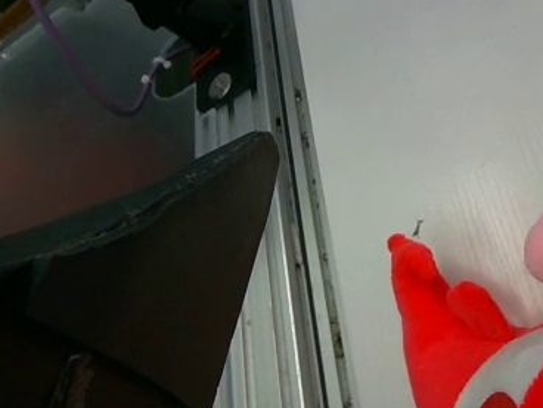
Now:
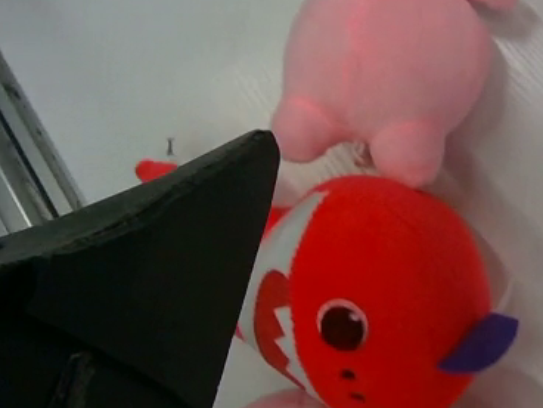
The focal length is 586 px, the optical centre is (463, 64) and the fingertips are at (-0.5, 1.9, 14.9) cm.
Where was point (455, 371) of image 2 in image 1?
out of view
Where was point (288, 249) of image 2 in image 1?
[525, 375]
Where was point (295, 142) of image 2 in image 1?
out of view
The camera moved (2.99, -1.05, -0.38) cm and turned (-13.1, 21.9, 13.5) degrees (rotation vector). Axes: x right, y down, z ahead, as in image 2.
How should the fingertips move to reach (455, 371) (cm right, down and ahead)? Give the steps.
In image 1: out of view, so can't triangulate
Estimated depth ≈ 24.3 cm
Right of the camera = (x - centre x) × depth / focal length = (455 - 463) × 24.3 / 586 = -0.3 cm
Down from the camera = (y - centre y) × depth / focal length = (371 - 64) × 24.3 / 586 = 12.7 cm
Offset = (right, down, depth) - fingertips = (-0.3, 12.7, 24.3) - (-0.5, 1.9, 14.9) = (0.2, 10.8, 9.4) cm
If I closed now, would that point be between the fingertips? no
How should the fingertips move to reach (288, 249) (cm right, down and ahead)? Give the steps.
In image 1: (525, 375)
Lens distortion: small
Corrected for the turn = (525, 375) rotated by (13.1, -21.9, -13.5) degrees = (354, 227)
Parallax in x = 354 - 288 = 66 px
Pixels from centre = 354 - 463 = -109 px
Depth = (focal length × move right - pixels from centre × move ahead) / parallax = (586 × 2.99 - (-109) × (-0.38)) / 66 = (1752.14 - 41.42) / 66 = 1710.72 / 66 = 25.9 cm
Right of the camera = (x - centre x) × depth / focal length = (288 - 463) × 25.9 / 586 = -7.7 cm
Down from the camera = (y - centre y) × depth / focal length = (249 - 64) × 25.9 / 586 = 8.2 cm
Offset = (right, down, depth) - fingertips = (-7.7, 8.2, 25.9) - (-0.5, 1.9, 14.9) = (-7.2, 6.3, 11.0) cm
If I closed now, would that point be between the fingertips? no
